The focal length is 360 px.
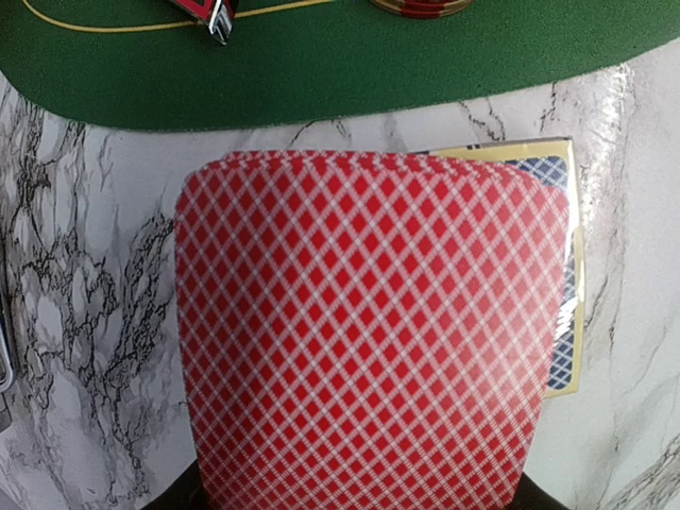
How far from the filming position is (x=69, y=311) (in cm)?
12.4

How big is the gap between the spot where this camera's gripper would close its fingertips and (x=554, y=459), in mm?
78

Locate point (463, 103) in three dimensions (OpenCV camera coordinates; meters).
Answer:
(0.032, -0.043, 0.087)

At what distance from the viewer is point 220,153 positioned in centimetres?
10.0

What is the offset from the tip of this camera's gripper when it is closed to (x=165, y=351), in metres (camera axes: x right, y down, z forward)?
(-0.067, -0.021, 0.024)

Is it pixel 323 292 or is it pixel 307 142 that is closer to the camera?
pixel 323 292

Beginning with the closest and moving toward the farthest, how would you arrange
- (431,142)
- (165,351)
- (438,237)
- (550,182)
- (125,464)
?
(438,237) → (550,182) → (431,142) → (165,351) → (125,464)

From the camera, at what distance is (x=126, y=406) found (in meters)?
0.128

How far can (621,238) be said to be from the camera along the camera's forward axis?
8.6cm

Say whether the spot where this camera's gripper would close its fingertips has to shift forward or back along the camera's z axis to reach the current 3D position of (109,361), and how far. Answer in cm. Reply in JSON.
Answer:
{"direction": "forward", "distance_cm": 3.1}

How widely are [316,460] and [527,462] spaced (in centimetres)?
9.5

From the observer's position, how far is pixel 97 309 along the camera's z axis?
120 millimetres

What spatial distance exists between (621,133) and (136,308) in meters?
0.171

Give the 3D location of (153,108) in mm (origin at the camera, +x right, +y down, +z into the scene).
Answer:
(-63, -50, 98)

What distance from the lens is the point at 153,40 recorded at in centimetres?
9.4

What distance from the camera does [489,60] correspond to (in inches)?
3.20

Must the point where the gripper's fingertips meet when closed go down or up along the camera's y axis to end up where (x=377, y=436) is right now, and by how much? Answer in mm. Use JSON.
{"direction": "up", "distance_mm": 26}

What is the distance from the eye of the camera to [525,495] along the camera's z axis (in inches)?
2.17

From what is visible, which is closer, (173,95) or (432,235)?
(432,235)

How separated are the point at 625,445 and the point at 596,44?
0.466ft

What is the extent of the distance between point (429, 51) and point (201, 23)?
6.7cm

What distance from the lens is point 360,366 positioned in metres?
0.051

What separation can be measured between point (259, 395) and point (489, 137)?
8.3 centimetres

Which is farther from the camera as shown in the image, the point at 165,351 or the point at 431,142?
the point at 165,351

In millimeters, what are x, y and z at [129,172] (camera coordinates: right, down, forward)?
(-75, -31, 106)

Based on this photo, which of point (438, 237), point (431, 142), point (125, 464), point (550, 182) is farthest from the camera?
point (125, 464)
